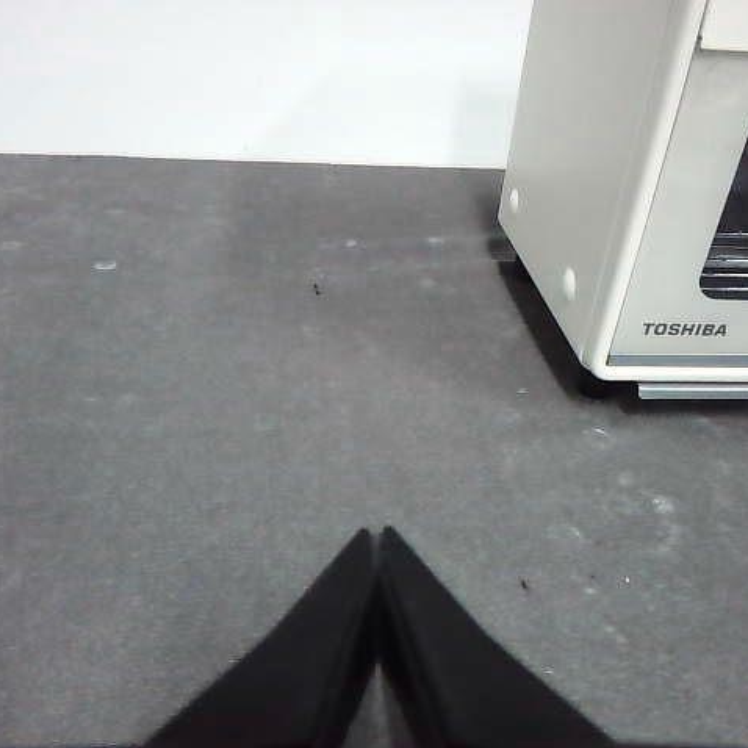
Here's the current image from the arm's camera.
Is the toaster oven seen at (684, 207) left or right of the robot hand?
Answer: From what I can see, right.
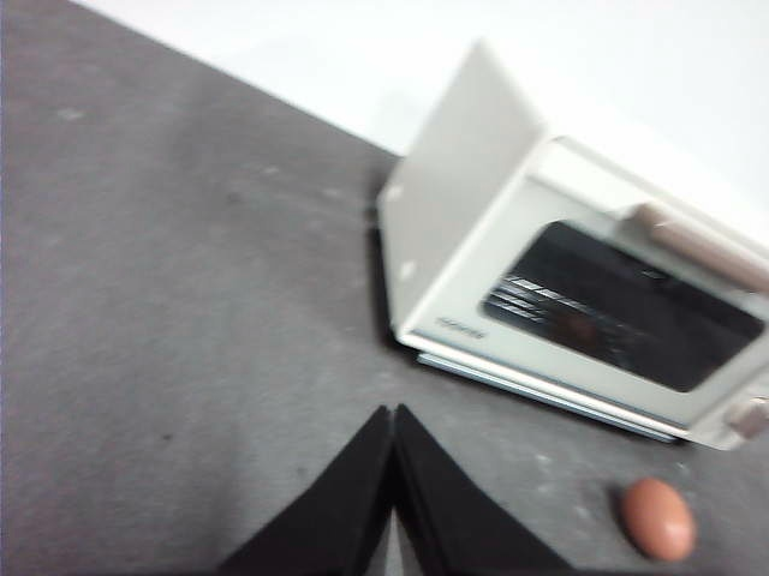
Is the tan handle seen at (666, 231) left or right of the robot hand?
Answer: From what I can see, right.
